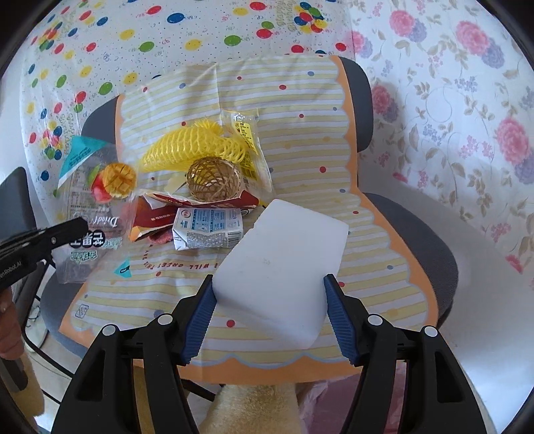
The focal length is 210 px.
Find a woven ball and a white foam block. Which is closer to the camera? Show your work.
Woven ball: at (214, 180), depth ≈ 32.4 cm
White foam block: at (267, 285), depth ≈ 11.2 cm
Depths: 11.2 < 32.4
Closer: white foam block
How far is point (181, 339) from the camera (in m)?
0.067
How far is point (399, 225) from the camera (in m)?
0.315
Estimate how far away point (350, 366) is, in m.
0.170
